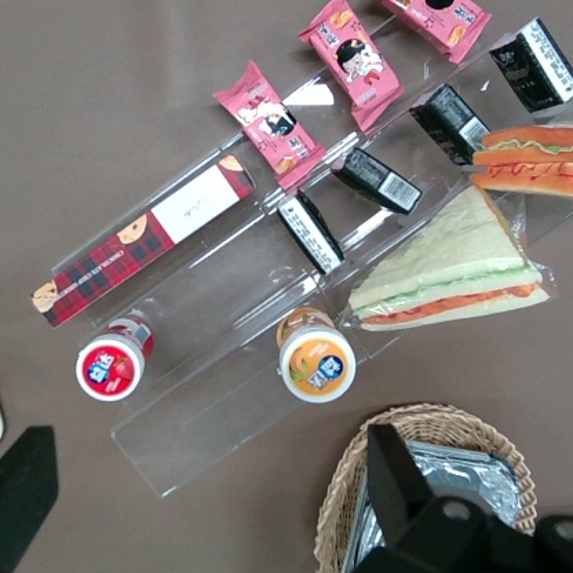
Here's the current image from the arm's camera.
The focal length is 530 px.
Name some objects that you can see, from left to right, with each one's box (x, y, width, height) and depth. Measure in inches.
- red plaid box: [32, 156, 223, 170], 19.2 in
- small white bottle: [76, 314, 78, 88], 17.5 in
- pink snack packet: [213, 61, 112, 129], 20.8 in

